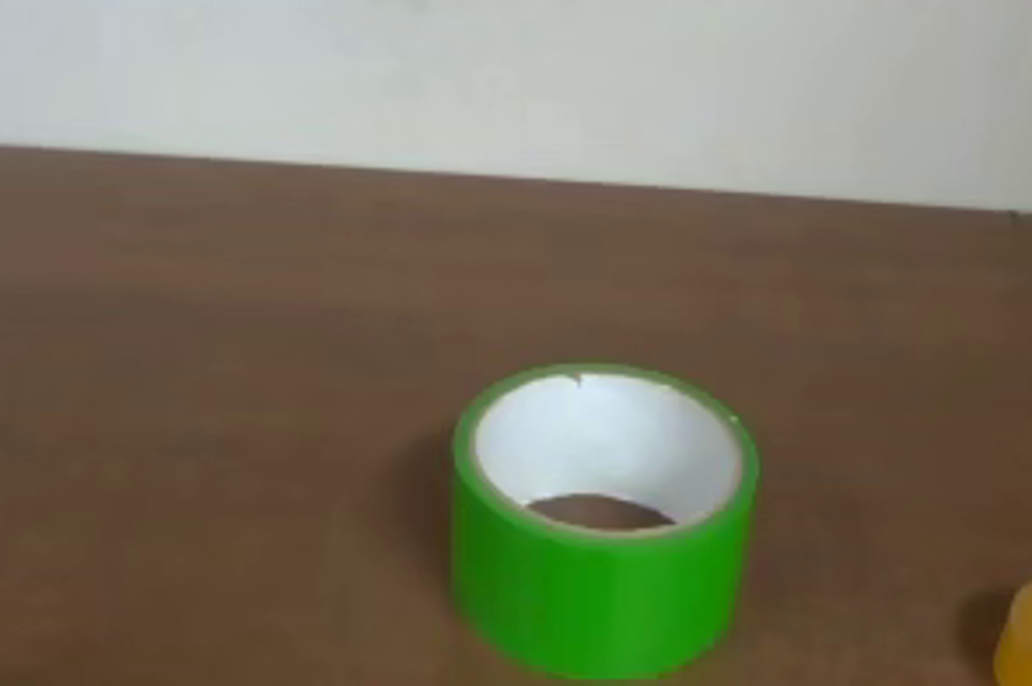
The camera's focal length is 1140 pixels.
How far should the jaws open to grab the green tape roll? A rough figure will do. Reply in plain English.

About 3 inches, judging by the image.

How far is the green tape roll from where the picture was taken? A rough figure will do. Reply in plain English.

The green tape roll sits about 12 inches away.

